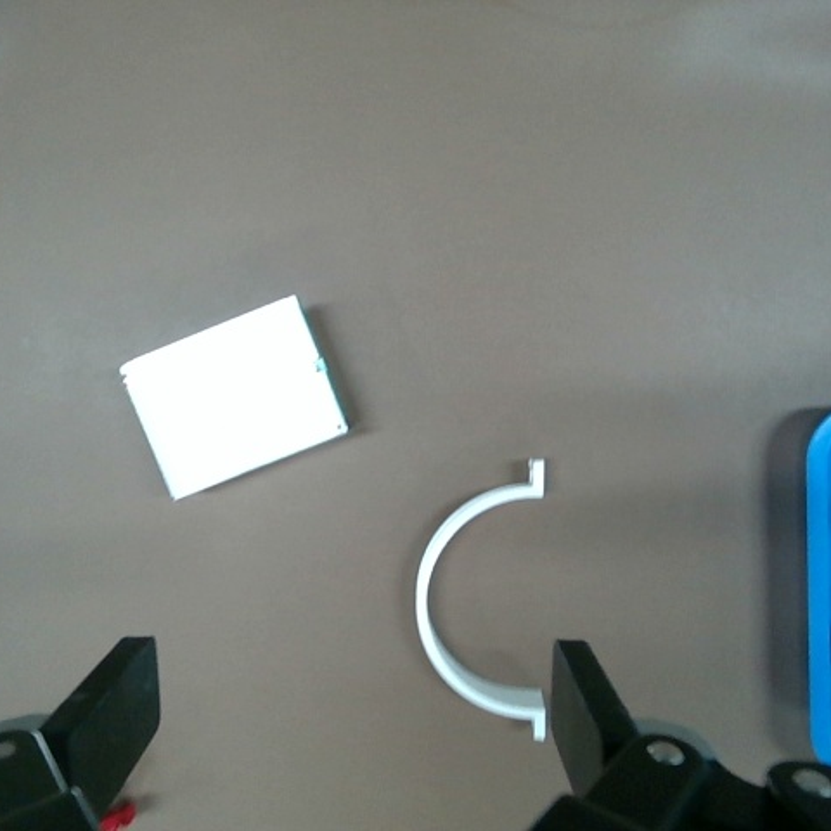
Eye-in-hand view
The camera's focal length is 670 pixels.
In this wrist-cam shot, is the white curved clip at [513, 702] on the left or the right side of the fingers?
right

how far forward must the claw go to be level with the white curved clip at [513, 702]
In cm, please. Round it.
30

